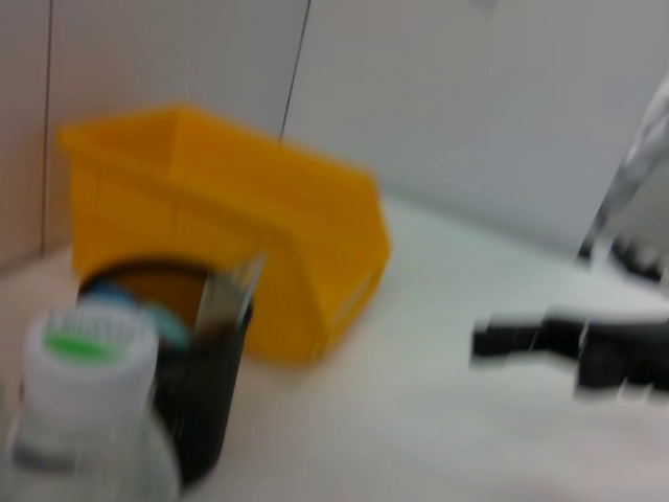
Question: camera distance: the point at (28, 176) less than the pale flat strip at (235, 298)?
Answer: no

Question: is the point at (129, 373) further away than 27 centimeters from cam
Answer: no

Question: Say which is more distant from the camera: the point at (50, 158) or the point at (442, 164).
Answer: point at (442, 164)

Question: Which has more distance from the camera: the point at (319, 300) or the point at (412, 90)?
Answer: point at (412, 90)

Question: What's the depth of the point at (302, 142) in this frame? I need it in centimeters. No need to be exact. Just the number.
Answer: 85

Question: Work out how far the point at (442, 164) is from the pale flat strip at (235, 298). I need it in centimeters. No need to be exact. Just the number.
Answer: 54

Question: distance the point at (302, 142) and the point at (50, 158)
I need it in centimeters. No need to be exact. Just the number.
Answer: 42

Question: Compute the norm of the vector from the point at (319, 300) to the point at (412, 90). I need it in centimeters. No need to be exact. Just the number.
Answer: 45

